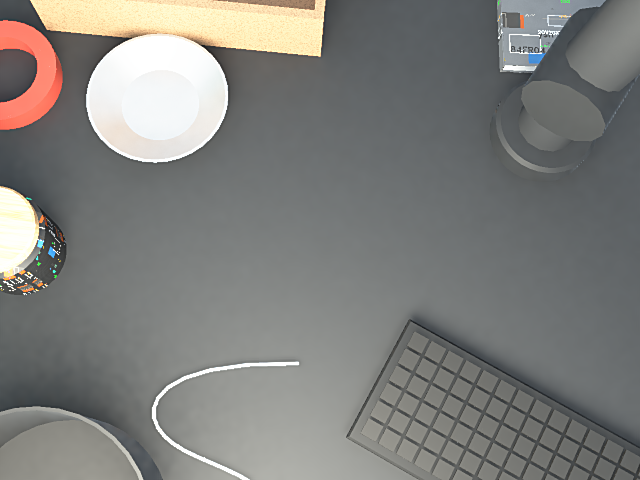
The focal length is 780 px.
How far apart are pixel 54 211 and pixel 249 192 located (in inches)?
7.86

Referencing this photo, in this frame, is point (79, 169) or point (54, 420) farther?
point (79, 169)

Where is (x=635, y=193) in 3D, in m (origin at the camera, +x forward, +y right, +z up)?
(0.830, 0.335, 0.049)

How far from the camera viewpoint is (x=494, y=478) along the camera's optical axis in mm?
730

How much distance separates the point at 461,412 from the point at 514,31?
0.42 m

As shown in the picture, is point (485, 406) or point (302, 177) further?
point (302, 177)

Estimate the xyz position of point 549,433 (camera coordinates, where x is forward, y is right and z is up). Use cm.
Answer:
(74.3, 21.8, -18.4)

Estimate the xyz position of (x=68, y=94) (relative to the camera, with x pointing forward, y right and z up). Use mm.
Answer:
(834, -269, 155)

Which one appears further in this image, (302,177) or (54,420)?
(302,177)

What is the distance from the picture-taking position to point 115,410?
29.49 inches

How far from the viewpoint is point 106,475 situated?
729 millimetres

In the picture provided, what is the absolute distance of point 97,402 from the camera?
0.75 metres

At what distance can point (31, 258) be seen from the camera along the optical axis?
2.312 feet

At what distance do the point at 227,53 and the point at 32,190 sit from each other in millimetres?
253

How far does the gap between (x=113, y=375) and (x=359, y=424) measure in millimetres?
242

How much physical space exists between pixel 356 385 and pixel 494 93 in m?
0.35

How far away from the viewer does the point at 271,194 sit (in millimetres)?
813

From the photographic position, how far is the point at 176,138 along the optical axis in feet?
2.69

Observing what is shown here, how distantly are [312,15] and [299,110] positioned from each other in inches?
4.05

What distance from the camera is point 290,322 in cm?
77.8

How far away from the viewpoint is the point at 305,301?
785mm
